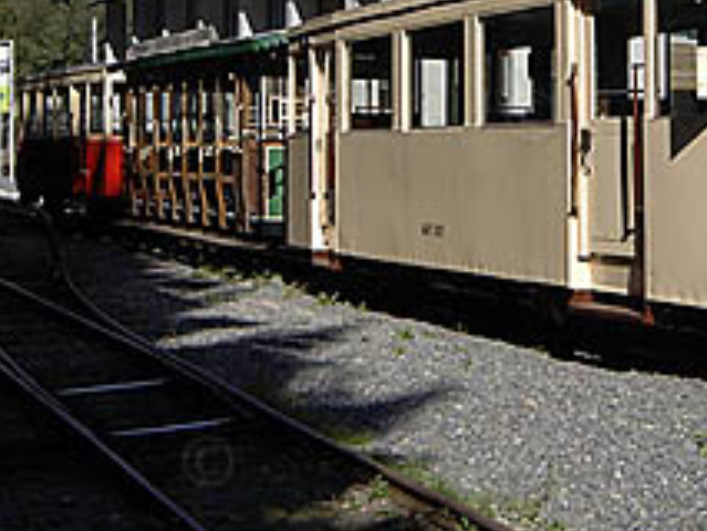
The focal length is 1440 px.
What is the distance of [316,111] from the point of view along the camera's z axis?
15.1 m

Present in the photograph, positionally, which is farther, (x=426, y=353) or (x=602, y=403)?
(x=426, y=353)

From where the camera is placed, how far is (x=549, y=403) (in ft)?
30.6

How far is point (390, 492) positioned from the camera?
705cm

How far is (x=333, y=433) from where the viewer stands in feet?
28.3

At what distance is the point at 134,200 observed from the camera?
2223 cm

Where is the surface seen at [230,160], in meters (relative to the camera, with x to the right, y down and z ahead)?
(-1.50, -1.30, 18.13)

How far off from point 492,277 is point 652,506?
16.5 feet

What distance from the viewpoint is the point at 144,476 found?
7.68 m

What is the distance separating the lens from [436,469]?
7693 mm

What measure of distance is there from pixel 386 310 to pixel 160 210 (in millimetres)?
6928

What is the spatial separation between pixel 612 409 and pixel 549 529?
2756 mm

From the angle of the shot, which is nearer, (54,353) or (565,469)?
(565,469)

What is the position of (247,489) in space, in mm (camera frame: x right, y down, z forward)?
(-509, 1095, 7413)

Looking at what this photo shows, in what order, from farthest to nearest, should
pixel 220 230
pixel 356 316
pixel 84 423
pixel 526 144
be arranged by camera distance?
pixel 220 230, pixel 356 316, pixel 526 144, pixel 84 423

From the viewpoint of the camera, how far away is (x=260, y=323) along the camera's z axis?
1356cm

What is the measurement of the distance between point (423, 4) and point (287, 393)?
13.7 feet

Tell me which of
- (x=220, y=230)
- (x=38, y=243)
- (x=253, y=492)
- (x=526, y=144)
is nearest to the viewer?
(x=253, y=492)

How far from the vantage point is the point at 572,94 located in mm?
10389

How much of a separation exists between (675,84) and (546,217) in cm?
175

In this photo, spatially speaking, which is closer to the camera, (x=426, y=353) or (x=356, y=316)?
(x=426, y=353)

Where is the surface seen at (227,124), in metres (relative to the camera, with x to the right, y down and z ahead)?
(-1.57, -1.78, 18.35)

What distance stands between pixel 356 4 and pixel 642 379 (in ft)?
21.9
